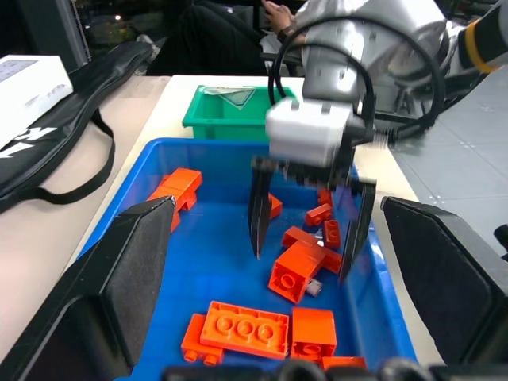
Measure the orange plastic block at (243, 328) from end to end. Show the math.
Real size ≈ 5.9 cm
Edge pixels: (205, 321), (287, 338)
Apparent size = √((287 - 205)² + (338 - 321)²) = 84 px
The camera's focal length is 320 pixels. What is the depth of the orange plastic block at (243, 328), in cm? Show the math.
Depth = focal length × real size / apparent size = 320 × 5.9 / 84 = 22.5 cm
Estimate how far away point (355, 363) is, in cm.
21.0
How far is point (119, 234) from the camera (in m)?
0.071
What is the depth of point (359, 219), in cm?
23.5
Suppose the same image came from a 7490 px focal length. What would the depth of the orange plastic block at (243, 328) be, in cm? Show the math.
Depth = focal length × real size / apparent size = 7490 × 5.9 / 84 = 526.1 cm
